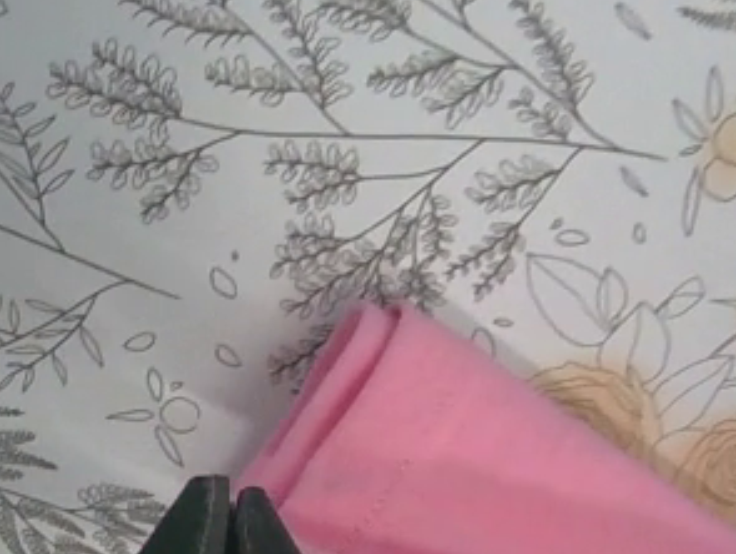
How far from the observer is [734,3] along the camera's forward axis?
0.669ft

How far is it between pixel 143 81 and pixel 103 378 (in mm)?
59

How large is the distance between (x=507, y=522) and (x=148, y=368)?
81mm

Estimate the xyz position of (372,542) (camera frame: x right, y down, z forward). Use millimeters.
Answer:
(1, 53, 195)

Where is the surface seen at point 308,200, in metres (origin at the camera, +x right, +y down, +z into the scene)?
(-0.012, -0.015, 0.195)

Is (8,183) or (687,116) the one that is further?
(687,116)

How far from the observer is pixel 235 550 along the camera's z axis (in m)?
0.111

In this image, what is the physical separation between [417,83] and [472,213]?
28mm

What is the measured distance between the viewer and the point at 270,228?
0.195m

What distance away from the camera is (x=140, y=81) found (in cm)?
18.4

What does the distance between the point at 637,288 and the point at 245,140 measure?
87 mm

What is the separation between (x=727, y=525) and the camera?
223mm

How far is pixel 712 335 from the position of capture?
0.219 meters

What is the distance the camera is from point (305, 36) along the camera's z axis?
189 millimetres

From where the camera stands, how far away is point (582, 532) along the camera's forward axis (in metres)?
0.208

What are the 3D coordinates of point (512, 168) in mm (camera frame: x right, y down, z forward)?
(28, -21, 202)

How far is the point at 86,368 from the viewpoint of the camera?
0.193 meters

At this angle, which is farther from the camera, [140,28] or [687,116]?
[687,116]

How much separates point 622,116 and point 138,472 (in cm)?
12.1

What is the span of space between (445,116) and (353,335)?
4.6cm
